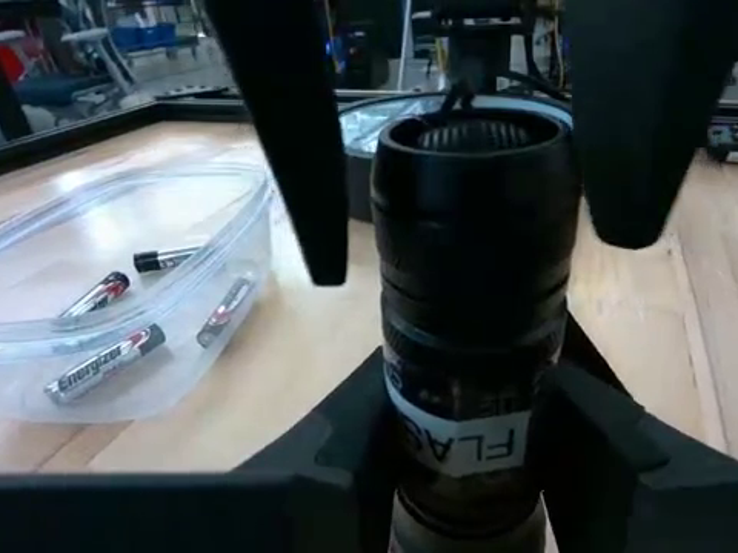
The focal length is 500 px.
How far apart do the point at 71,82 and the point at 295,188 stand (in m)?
3.350

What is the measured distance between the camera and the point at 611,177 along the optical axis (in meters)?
0.068

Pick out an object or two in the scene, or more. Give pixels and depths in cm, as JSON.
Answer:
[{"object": "flashlight", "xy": [468, 321], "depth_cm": 6.9}]

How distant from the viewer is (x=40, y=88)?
265.6 centimetres

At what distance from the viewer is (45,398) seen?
0.184m

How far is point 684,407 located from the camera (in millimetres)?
153

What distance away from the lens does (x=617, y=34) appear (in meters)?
0.063

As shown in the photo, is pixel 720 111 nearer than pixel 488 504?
No

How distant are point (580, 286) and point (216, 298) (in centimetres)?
16.2

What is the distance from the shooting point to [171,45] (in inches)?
144.12

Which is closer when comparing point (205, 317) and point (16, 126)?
point (205, 317)

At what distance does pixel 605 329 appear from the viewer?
0.192 m

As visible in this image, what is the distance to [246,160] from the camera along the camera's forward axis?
1.412 feet

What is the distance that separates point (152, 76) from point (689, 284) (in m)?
3.883

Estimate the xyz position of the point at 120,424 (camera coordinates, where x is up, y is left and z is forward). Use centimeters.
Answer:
(-5.1, 8.4, 17.7)

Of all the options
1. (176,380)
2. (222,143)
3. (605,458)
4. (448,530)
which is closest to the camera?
(605,458)

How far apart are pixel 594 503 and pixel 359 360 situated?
13.3cm

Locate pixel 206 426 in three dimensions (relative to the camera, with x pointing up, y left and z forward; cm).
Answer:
(-5.0, 5.4, 17.2)
